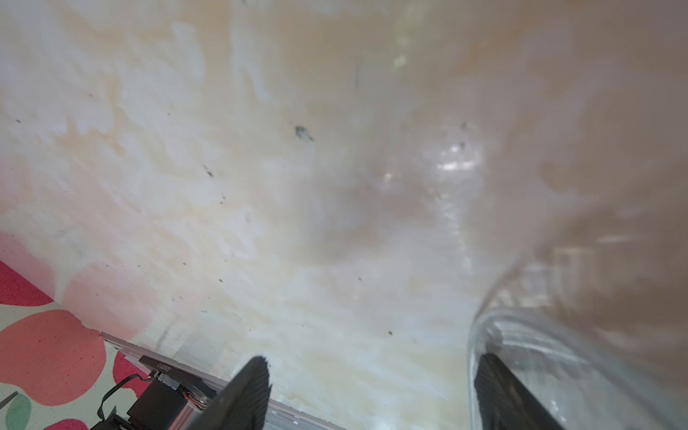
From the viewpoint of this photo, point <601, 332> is 67 millimetres away.
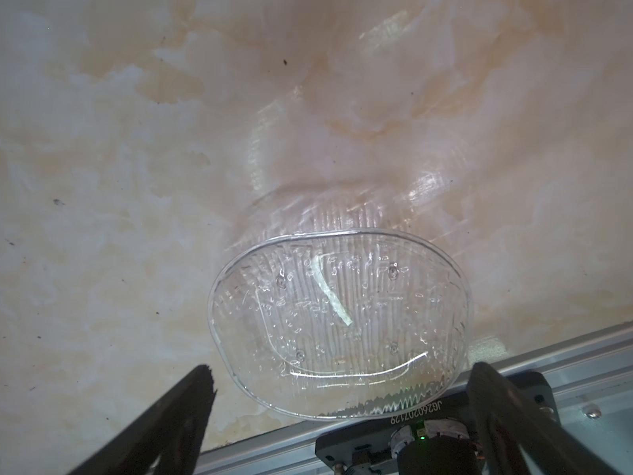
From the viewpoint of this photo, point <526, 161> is 115 millimetres away.
